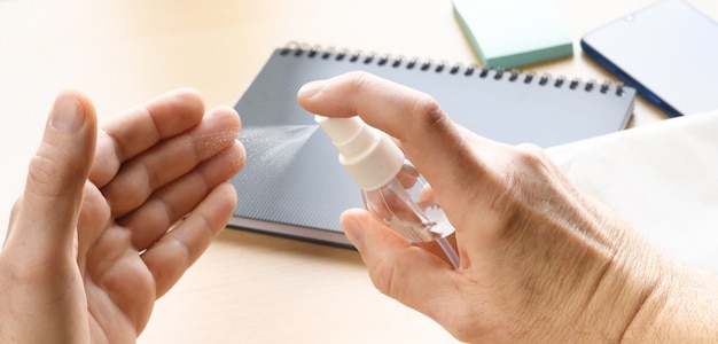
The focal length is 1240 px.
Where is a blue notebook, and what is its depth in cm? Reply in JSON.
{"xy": [467, 94], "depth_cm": 65.8}
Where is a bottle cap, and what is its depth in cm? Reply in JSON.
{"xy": [364, 150], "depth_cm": 48.3}
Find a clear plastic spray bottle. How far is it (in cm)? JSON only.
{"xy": [389, 182], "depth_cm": 49.4}
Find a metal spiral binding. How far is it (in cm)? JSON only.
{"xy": [449, 69], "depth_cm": 68.0}
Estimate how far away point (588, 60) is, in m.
0.689
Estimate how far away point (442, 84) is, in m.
0.668
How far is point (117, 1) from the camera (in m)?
0.786
